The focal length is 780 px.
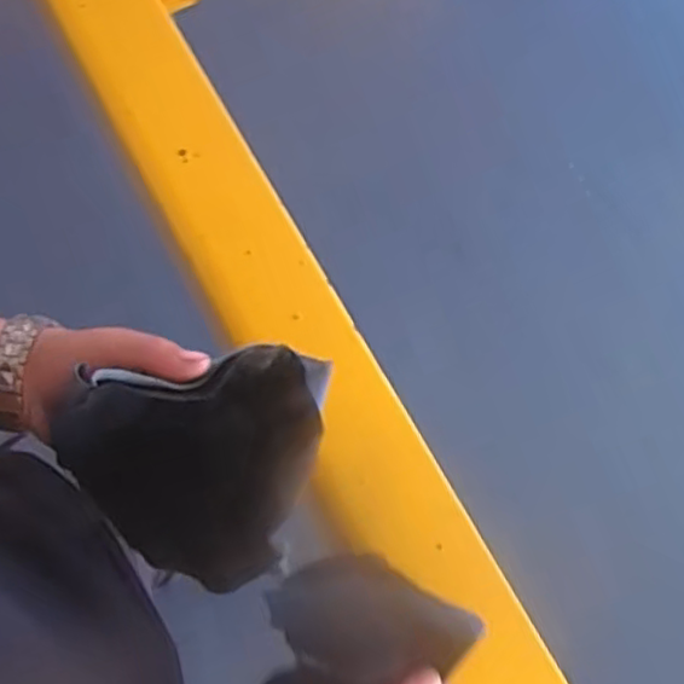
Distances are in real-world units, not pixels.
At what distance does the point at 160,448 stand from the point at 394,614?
0.507ft

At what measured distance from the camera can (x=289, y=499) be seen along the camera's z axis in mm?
418

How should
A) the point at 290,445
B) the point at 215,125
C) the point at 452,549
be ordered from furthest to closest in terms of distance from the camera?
the point at 215,125 > the point at 452,549 > the point at 290,445

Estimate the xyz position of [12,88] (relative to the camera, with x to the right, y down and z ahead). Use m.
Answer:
(-0.819, -0.629, 1.847)

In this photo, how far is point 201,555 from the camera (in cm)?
42.9

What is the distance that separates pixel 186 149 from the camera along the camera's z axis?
560 millimetres

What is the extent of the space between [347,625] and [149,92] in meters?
0.40

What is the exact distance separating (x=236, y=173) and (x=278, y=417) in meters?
0.22

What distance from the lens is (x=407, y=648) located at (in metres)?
0.40

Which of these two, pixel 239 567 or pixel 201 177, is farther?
pixel 201 177

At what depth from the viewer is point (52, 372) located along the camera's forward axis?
0.42 meters

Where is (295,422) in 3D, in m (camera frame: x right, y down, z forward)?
(-0.025, 0.042, 0.411)

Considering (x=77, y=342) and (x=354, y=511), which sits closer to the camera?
(x=77, y=342)

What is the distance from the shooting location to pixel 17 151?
6.385 feet

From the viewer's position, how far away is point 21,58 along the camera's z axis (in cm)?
180.3

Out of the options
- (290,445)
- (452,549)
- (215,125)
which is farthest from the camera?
(215,125)

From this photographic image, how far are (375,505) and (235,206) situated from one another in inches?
9.07

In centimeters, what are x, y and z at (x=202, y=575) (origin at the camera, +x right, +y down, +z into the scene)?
(-7.8, 12.9, 42.9)

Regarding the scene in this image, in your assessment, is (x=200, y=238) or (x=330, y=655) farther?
(x=200, y=238)

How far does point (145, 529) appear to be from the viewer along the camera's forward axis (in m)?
0.44

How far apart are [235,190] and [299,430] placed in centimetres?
22.0

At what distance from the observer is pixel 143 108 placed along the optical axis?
57.3 centimetres

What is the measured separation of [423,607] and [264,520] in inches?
3.71
